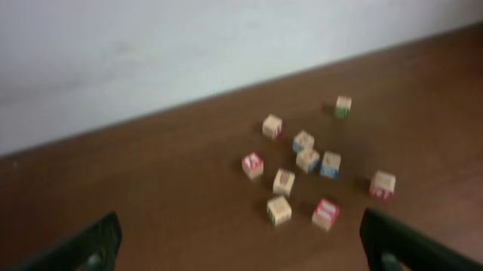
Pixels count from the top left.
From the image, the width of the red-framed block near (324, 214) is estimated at 3 cm.
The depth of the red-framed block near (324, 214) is 39 cm.
